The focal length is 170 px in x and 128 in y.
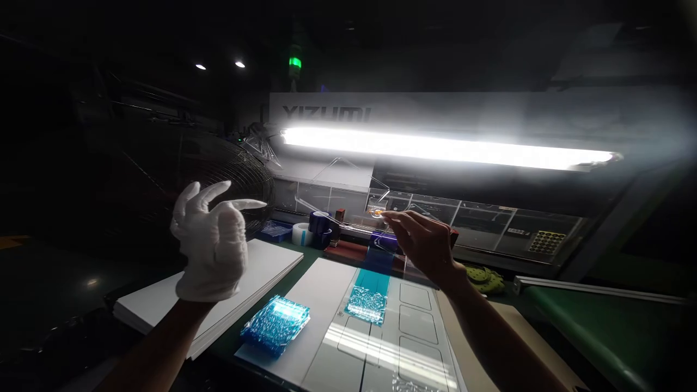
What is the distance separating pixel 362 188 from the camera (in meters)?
0.925

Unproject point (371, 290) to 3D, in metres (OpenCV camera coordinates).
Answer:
(0.108, 0.515, 0.693)

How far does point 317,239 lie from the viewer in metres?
0.968

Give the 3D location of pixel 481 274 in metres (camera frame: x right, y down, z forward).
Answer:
(0.671, 0.515, 0.833)

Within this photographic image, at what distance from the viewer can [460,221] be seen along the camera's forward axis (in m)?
0.841

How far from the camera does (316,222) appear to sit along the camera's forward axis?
0.945 meters

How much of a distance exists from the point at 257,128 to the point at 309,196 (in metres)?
0.548

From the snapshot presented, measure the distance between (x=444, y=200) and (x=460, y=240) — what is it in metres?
0.283

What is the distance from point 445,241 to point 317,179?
853 mm

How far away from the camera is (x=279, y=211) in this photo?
1.097 metres

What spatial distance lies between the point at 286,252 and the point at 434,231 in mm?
853

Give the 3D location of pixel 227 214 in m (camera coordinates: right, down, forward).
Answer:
(-0.109, 0.022, 0.155)

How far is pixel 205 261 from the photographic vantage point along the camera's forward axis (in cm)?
15.6

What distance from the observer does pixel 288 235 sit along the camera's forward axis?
1.031 meters

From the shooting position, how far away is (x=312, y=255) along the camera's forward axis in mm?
859

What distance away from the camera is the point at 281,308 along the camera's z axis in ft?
1.677

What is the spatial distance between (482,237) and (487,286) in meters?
0.288
